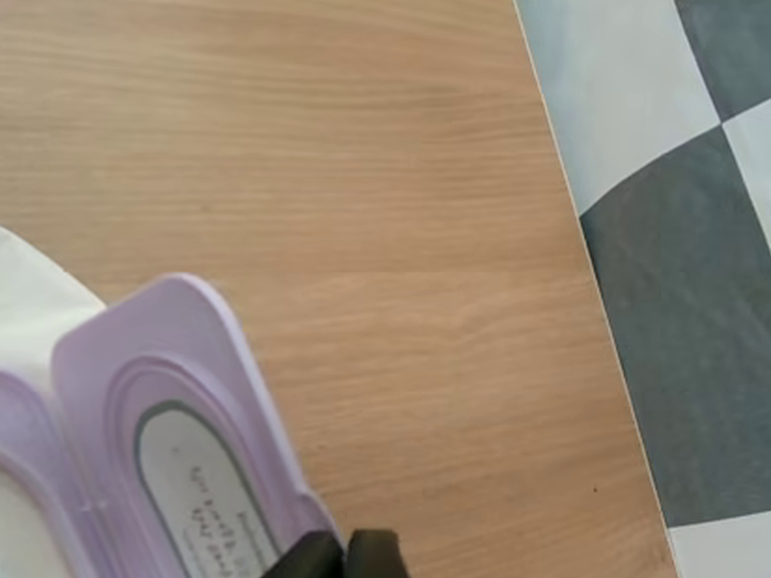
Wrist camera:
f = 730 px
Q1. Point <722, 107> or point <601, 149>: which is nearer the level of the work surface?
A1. point <601, 149>

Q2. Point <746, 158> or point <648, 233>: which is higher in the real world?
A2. point <746, 158>

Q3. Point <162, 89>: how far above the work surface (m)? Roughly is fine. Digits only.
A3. 0.00

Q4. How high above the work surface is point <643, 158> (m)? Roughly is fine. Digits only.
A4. 0.04

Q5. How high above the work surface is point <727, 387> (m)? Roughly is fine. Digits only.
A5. 0.04

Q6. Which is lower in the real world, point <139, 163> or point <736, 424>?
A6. point <139, 163>

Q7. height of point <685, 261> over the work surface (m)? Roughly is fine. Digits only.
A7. 0.04

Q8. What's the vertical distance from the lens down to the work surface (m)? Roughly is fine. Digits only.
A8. 0.24

